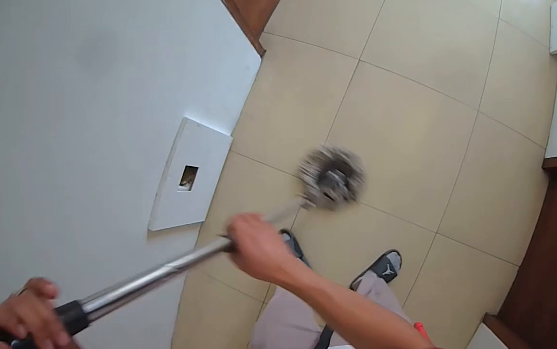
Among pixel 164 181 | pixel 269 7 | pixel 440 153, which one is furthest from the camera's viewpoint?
pixel 269 7

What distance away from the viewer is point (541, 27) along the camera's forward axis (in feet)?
3.259

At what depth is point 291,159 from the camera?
48.19 inches

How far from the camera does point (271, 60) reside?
50.94 inches

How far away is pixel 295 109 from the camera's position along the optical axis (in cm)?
125.2

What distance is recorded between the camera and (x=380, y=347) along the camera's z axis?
31.9 cm

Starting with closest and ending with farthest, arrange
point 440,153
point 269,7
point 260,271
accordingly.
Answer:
point 260,271
point 440,153
point 269,7

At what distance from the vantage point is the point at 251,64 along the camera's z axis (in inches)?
48.99

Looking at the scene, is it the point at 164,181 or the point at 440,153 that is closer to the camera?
the point at 164,181

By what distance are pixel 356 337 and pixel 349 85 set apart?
1076mm

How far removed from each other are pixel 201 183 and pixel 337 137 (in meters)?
0.590

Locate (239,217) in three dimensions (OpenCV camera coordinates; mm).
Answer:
(-67, 72, 493)

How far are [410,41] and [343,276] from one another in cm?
107.8

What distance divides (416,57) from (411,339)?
120.8cm

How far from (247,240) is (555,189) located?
1.296m

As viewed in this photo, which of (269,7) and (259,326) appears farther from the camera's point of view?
(269,7)

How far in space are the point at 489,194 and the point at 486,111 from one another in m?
0.374

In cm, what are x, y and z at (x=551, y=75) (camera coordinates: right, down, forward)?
(138.4, -56.4, 97.7)

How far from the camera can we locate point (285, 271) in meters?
0.410

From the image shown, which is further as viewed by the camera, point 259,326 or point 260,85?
point 260,85

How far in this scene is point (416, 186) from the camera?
111.2 centimetres

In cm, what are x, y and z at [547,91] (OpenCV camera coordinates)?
(131.8, -45.9, 98.0)

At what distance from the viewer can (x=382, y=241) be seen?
1143 millimetres
